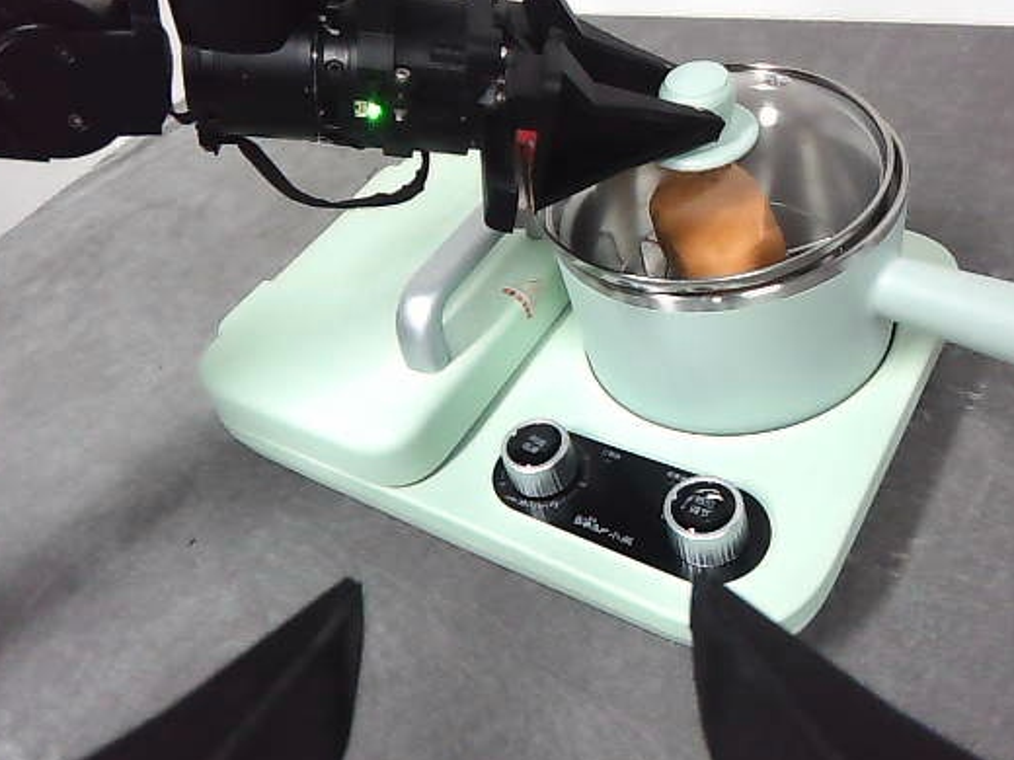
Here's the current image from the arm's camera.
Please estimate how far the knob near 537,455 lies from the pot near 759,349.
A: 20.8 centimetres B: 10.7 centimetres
B
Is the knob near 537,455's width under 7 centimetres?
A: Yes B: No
A
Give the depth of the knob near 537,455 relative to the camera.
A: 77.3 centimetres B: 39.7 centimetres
B
